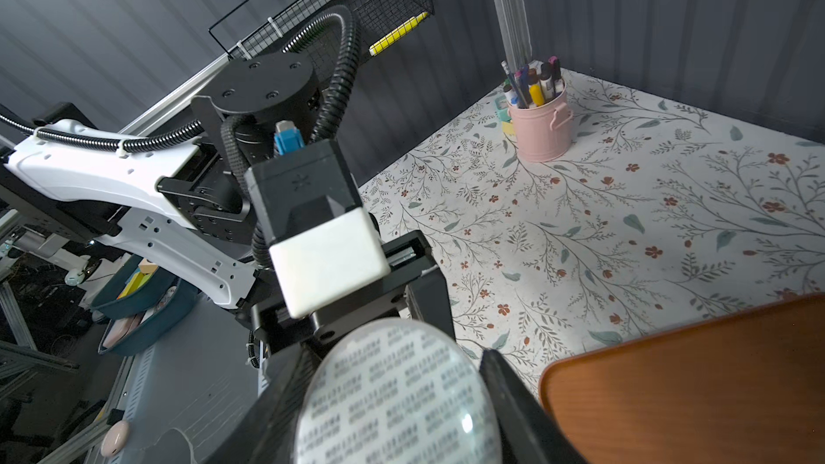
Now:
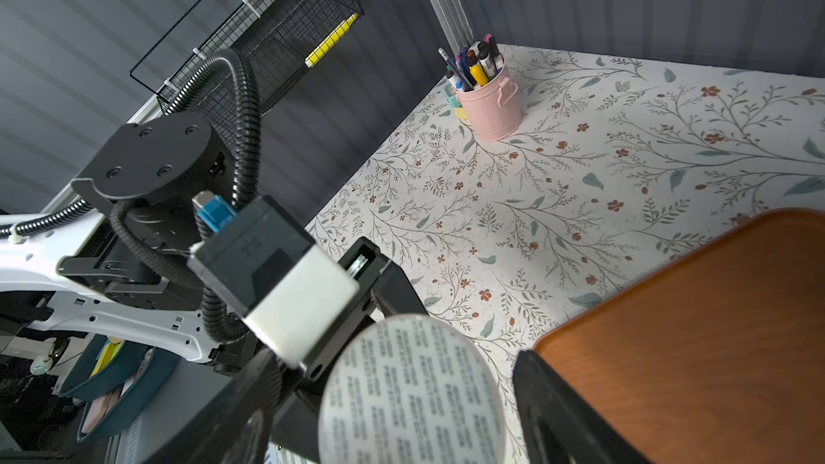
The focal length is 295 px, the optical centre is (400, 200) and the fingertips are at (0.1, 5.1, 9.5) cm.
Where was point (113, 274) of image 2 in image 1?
[205, 199]
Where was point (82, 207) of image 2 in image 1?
[185, 134]
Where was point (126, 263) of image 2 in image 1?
[215, 192]
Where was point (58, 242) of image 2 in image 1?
[156, 163]
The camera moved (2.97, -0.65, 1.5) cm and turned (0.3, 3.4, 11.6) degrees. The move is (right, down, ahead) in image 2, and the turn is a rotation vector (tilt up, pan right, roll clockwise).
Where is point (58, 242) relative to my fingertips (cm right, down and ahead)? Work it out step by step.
Same point in image 1: (156, 163)
Lens distortion: small
Corrected for the turn = (156, 163) rotated by (-0.3, -3.4, -11.6) degrees = (123, 217)
Shift in x = 123 - 58 = 65 px
Pixels from centre = 123 - 400 = -277 px
Depth = (focal length × move right - pixels from centre × move ahead) / shift = (295 × 2.97 - (-277) × 1.5) / 65 = (876.15 - (-415.5)) / 65 = 1291.65 / 65 = 19.9 cm
Right of the camera = (x - centre x) × depth / focal length = (58 - 400) × 19.9 / 295 = -23.1 cm
Down from the camera = (y - centre y) × depth / focal length = (242 - 200) × 19.9 / 295 = 2.8 cm
Offset = (right, down, depth) - fingertips = (-23.1, 2.8, 19.9) - (0.1, 5.1, 9.5) = (-23.2, -2.3, 10.4) cm
Would closing now pinch that exact spot? no
